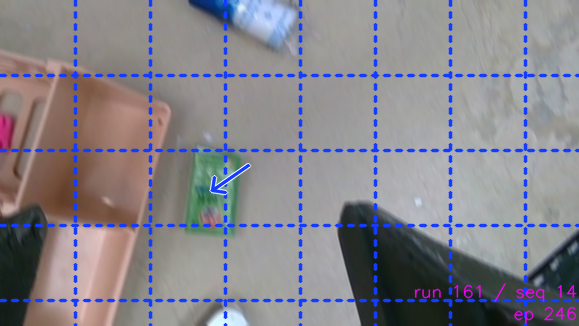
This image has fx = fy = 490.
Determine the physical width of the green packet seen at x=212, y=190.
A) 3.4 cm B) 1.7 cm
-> A
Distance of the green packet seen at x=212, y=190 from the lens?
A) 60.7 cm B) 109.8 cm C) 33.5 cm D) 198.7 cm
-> C
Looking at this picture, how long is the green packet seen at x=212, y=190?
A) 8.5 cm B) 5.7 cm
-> B
